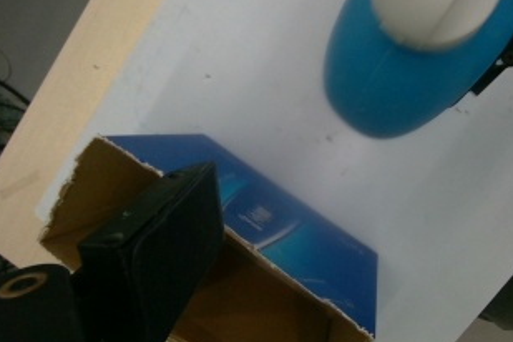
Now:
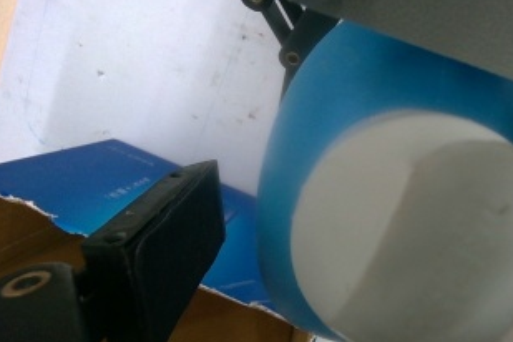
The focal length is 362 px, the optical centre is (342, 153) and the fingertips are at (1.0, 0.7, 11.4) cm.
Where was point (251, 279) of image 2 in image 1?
[323, 279]
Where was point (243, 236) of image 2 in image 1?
[312, 245]
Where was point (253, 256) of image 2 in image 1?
[323, 262]
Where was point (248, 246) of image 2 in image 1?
[316, 252]
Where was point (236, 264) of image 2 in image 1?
[311, 264]
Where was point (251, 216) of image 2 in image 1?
[318, 232]
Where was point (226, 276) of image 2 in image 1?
[303, 271]
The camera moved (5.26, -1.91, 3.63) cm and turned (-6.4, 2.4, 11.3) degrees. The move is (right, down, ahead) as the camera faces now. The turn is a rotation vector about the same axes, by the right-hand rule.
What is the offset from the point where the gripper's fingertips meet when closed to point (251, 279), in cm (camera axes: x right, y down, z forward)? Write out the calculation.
Same point in image 1: (323, 279)
Lens distortion: small
With the camera's turn undone = (323, 279) rotated by (6.4, -2.4, -11.3) degrees = (329, 238)
Shift in x = 329 − 251 = 78 px
Pixels from centre = 329 − 342 = -13 px
Depth = (focal length × move right − pixels from centre × move ahead) ÷ shift = (362 × 5.26 − (-13) × 3.63) ÷ 78 = (1904.12 − (-47.19)) ÷ 78 = 1951.31 ÷ 78 = 25.0 cm
Right of the camera = (x − centre x) × depth ÷ focal length = (251 − 342) × 25.0 ÷ 362 = -6.3 cm
Down from the camera = (y − centre y) × depth ÷ focal length = (279 − 153) × 25.0 ÷ 362 = 8.7 cm
Offset = (right, down, depth) − fingertips = (-6.3, 8.7, 25.0) − (1.0, 0.7, 11.4) = (-7.3, 8.0, 13.6) cm
Between the fingers? no
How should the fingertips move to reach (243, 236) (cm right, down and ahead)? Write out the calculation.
Same point in image 1: (312, 245)
Lens distortion: small
With the camera's turn undone = (312, 245) rotated by (6.4, -2.4, -11.3) degrees = (312, 209)
Shift in x = 312 − 243 = 69 px
Pixels from centre = 312 − 342 = -30 px
Depth = (focal length × move right − pixels from centre × move ahead) ÷ shift = (362 × 5.26 − (-30) × 3.63) ÷ 69 = (1904.12 − (-108.9)) ÷ 69 = 2013.02 ÷ 69 = 29.2 cm
Right of the camera = (x − centre x) × depth ÷ focal length = (243 − 342) × 29.2 ÷ 362 = -8.0 cm
Down from the camera = (y − centre y) × depth ÷ focal length = (236 − 153) × 29.2 ÷ 362 = 6.7 cm
Offset = (right, down, depth) − fingertips = (-8.0, 6.7, 29.2) − (1.0, 0.7, 11.4) = (-9.0, 6.0, 17.8) cm
Between the fingers? no
